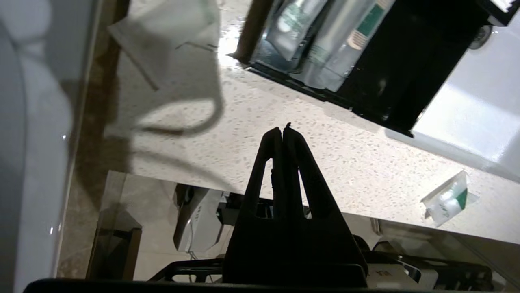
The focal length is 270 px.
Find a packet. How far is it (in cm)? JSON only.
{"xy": [447, 201], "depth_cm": 41.6}
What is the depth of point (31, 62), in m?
0.402
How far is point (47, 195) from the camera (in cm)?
50.4
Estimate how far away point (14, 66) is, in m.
0.400
